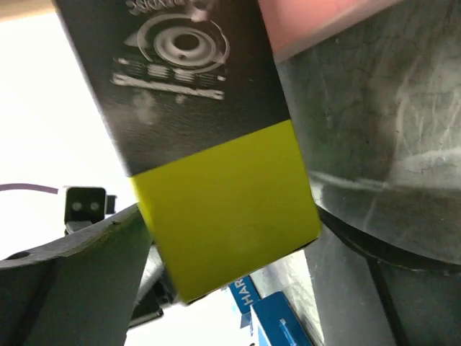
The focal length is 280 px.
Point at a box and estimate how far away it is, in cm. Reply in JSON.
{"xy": [188, 93], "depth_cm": 8.4}
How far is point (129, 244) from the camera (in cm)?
11.6
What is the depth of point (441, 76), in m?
0.072
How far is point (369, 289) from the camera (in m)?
0.071
